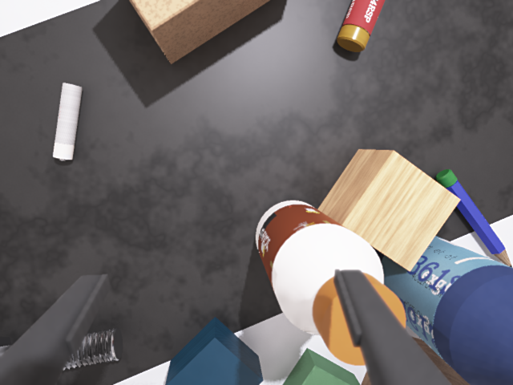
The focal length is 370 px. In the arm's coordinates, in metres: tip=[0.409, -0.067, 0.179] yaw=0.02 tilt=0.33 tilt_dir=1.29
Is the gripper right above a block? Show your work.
Block: at (215, 359)
Where the gripper would land: (219, 202)
Error right in the image ≈ -0.007 m
Error up in the image ≈ -0.093 m
Image right, in the arm's axes = (cos(yaw), sin(yaw)) = (cos(0.02), sin(0.02)) = (1.000, 0.020)
Image up, in the arm's axes = (-sin(yaw), cos(yaw)) = (-0.020, 1.000)
Move = error right · image right + error up · image up = -0.007 · (1.000, 0.020) + (-0.093) · (-0.020, 1.000) = (-0.005, -0.093) m
Goal = tip + move = (0.409, -0.067) + (-0.005, -0.093) = (0.404, -0.160) m
Distance to move = √((-0.005)² + (-0.093)²) = 0.093 m
Lined up (within 0.02 m)? 0.093 ≥ 0.02, so no
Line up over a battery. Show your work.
Battery: at (67, 121)
Where the gripper would land: (219, 202)
Error right in the image ≈ -0.086 m
Error up in the image ≈ 0.053 m
Image right, in the arm's axes = (cos(yaw), sin(yaw)) = (cos(0.02), sin(0.02)) = (1.000, 0.020)
Image up, in the arm's axes = (-sin(yaw), cos(yaw)) = (-0.020, 1.000)
Move = error right · image right + error up · image up = -0.086 · (1.000, 0.020) + 0.053 · (-0.020, 1.000) = (-0.087, 0.051) m
Goal = tip + move = (0.409, -0.067) + (-0.087, 0.051) = (0.322, -0.016) m
Distance to move = √((-0.087)² + 0.051²) = 0.101 m
Lined up to begin with (within 0.02 m)? 0.101 ≥ 0.02, so no
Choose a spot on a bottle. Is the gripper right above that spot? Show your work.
Bottle: at (309, 272)
Where the gripper would land: (219, 202)
Error right in the image ≈ 0.035 m
Error up in the image ≈ -0.015 m
Image right, in the arm's axes = (cos(yaw), sin(yaw)) = (cos(0.02), sin(0.02)) = (1.000, 0.020)
Image up, in the arm's axes = (-sin(yaw), cos(yaw)) = (-0.020, 1.000)
Move = error right · image right + error up · image up = 0.035 · (1.000, 0.020) + (-0.015) · (-0.020, 1.000) = (0.035, -0.014) m
Goal = tip + move = (0.409, -0.067) + (0.035, -0.014) = (0.444, -0.081) m
Distance to move = √(0.035² + (-0.014)²) = 0.038 m
Lined up (within 0.02 m)? 0.038 ≥ 0.02, so no
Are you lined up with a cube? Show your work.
Cube: at (389, 204)
Where the gripper would land: (219, 202)
Error right in the image ≈ 0.093 m
Error up in the image ≈ 0.002 m
Image right, in the arm's axes = (cos(yaw), sin(yaw)) = (cos(0.02), sin(0.02)) = (1.000, 0.020)
Image up, in the arm's axes = (-sin(yaw), cos(yaw)) = (-0.020, 1.000)
Move = error right · image right + error up · image up = 0.093 · (1.000, 0.020) + 0.002 · (-0.020, 1.000) = (0.093, 0.004) m
Goal = tip + move = (0.409, -0.067) + (0.093, 0.004) = (0.502, -0.063) m
Distance to move = √(0.093² + 0.004²) = 0.093 m
Lined up (within 0.02 m)? 0.093 ≥ 0.02, so no
